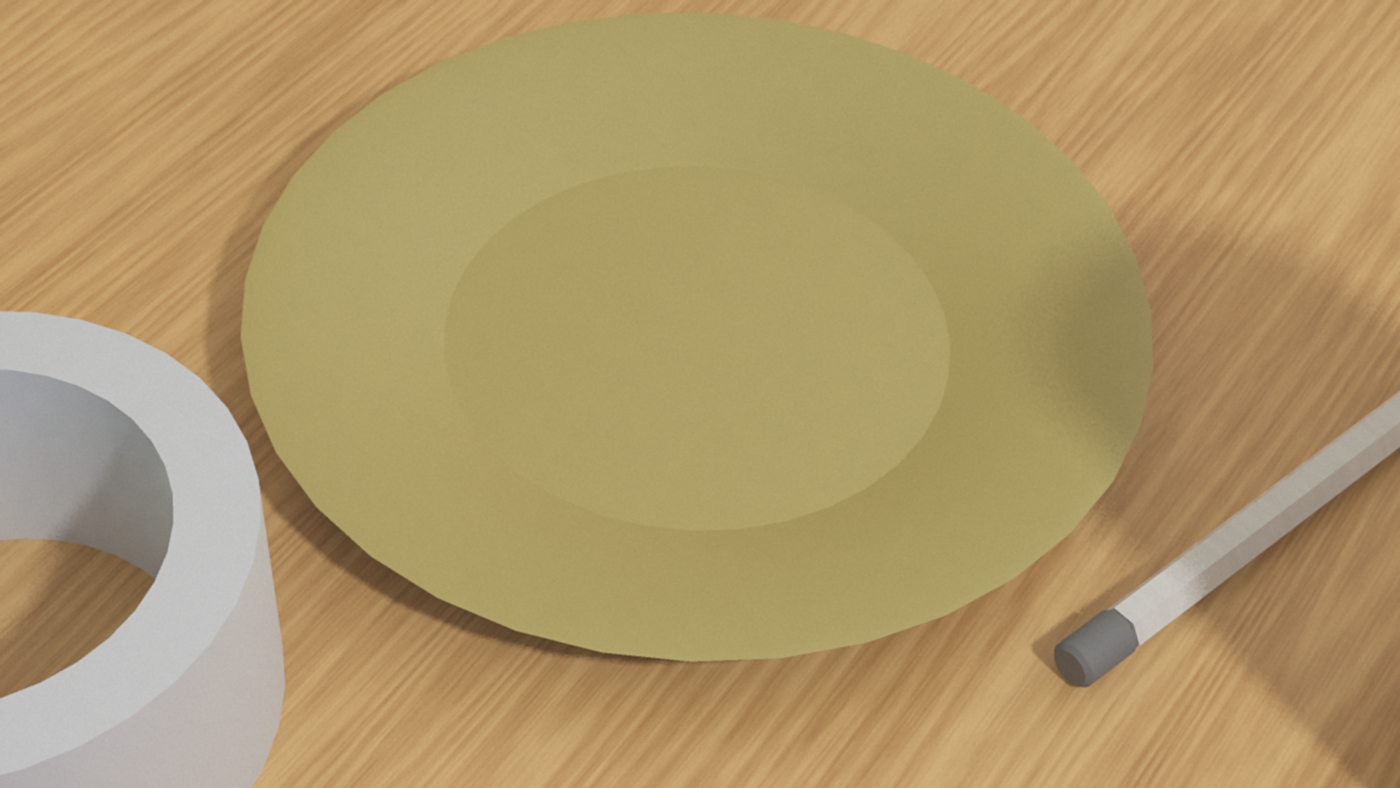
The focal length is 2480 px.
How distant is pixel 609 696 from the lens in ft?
1.518

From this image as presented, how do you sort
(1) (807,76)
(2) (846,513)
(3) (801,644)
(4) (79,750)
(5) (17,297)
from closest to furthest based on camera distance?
(4) (79,750) < (3) (801,644) < (2) (846,513) < (5) (17,297) < (1) (807,76)

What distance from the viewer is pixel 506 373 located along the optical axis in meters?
0.512

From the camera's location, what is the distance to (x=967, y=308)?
0.527 metres

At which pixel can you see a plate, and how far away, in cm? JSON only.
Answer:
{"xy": [697, 336], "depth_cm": 52.1}

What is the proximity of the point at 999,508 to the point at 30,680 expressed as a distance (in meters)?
0.186

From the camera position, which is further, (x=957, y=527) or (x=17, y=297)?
(x=17, y=297)

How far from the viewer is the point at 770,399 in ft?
1.673

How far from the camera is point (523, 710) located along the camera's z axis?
46.0cm

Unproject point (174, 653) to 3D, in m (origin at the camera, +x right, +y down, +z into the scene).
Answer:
(-0.086, 0.042, 0.407)

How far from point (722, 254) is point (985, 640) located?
0.112m

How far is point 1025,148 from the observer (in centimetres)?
54.9

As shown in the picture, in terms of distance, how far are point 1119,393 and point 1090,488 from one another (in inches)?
1.08

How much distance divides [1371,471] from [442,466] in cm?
18.9

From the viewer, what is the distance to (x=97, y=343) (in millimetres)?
453

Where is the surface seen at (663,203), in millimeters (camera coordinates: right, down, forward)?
(-8, -42, 549)

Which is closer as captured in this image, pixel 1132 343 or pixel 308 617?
pixel 308 617

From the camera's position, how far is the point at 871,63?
1.862ft
